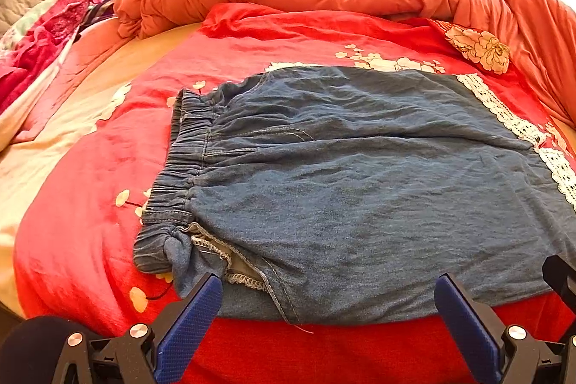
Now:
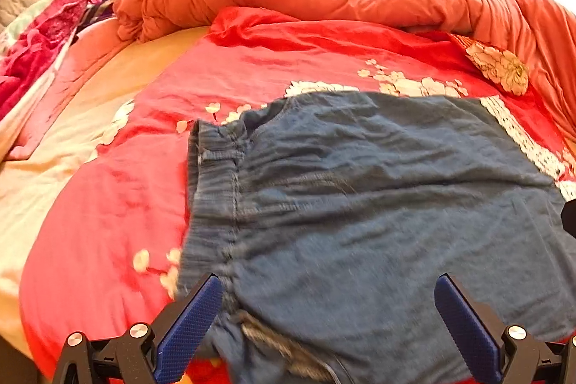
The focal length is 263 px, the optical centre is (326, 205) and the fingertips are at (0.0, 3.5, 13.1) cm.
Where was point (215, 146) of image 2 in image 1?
[195, 109]
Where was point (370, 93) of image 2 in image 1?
[341, 67]
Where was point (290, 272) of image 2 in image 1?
[241, 194]
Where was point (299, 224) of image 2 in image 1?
[258, 162]
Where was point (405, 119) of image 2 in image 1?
[374, 88]
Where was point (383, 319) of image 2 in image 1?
[324, 236]
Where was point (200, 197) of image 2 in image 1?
[176, 145]
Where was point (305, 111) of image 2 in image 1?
[278, 82]
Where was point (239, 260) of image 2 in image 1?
[200, 186]
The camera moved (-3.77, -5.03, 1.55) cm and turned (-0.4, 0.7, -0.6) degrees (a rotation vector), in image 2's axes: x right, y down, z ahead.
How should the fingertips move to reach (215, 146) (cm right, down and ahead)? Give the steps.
Match in image 1: (195, 109)
Lens distortion: too large to triangulate
Depth ~ 22.1 cm
Right of the camera ~ -10.2 cm
Down from the camera ~ -5.4 cm
Offset = (right, down, depth) - fingertips = (-10.2, -5.4, 22.1) - (0.0, 3.5, 13.1) = (-10.2, -8.9, 9.0) cm
Would the fingertips close on that exact spot? no
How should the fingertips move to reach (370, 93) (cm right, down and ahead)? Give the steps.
Match in image 1: (341, 67)
Lens distortion: large, but it mostly cancels out here
With the camera's turn undone = (341, 67) rotated by (0.4, -0.7, 0.6) degrees = (339, 65)
Shift in x = 339 - 370 = -31 px
Pixels from centre = 339 - 326 = 13 px
Depth = (focal length * move right - pixels from centre * move ahead) / shift = (263 * (-3.77) - 13 * 1.55) / (-31) = (-991.51 - 20.15) / (-31) = -1011.66 / (-31) = 32.6 cm
Right of the camera ~ 5.9 cm
Down from the camera ~ -15.0 cm
Offset = (right, down, depth) - fingertips = (5.9, -15.0, 32.6) - (0.0, 3.5, 13.1) = (5.9, -18.5, 19.5) cm
Would the fingertips close on that exact spot? no
